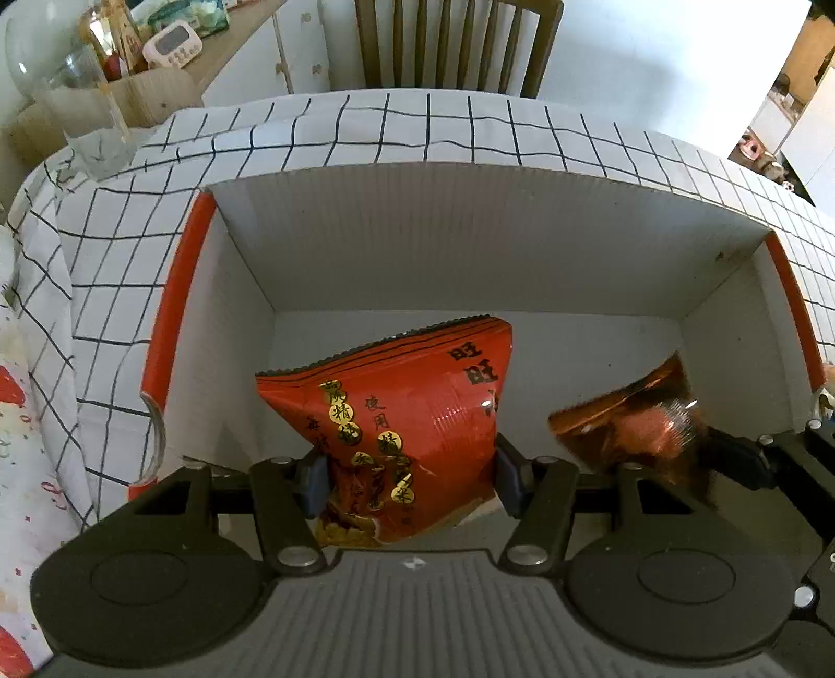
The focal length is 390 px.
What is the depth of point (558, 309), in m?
0.211
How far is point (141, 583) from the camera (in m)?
0.043
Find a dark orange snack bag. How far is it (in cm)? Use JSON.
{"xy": [401, 413], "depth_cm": 11.1}
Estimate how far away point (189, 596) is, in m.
0.044
